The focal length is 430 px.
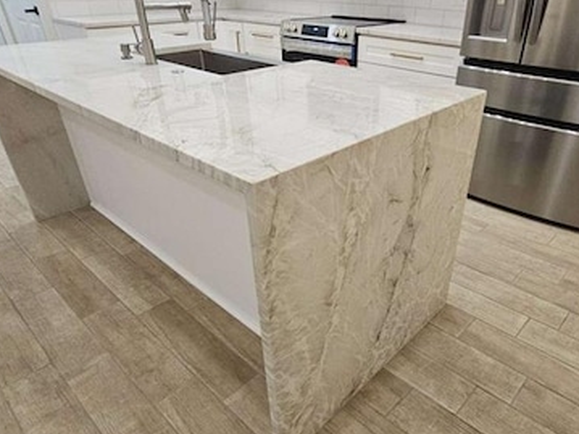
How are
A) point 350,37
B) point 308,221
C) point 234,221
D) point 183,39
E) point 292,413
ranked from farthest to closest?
point 350,37, point 183,39, point 234,221, point 292,413, point 308,221

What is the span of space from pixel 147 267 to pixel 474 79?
6.40 ft

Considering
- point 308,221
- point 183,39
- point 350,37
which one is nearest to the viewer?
point 308,221

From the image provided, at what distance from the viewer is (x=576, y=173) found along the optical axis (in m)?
2.07

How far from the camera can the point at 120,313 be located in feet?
5.99

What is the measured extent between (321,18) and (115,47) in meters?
1.92

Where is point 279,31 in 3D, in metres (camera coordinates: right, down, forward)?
(-0.05, -1.46, 3.45)

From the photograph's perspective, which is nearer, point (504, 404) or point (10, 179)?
point (504, 404)

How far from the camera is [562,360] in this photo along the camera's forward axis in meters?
1.44

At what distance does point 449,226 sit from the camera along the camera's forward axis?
1.46 meters

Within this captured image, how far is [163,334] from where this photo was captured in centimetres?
170

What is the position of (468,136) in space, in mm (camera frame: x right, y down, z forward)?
(571, -255, 1303)

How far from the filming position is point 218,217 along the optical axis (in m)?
1.49

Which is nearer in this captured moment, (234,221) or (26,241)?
(234,221)

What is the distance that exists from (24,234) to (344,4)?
2861 millimetres

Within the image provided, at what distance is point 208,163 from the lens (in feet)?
2.74

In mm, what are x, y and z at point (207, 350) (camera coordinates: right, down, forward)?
(-290, 492, 1609)

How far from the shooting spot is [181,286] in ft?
6.40

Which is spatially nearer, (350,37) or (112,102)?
(112,102)

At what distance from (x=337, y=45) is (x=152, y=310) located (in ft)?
7.12

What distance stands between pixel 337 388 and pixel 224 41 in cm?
347

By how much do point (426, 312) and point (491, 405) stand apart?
405 millimetres

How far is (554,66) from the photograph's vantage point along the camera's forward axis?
1.96 metres
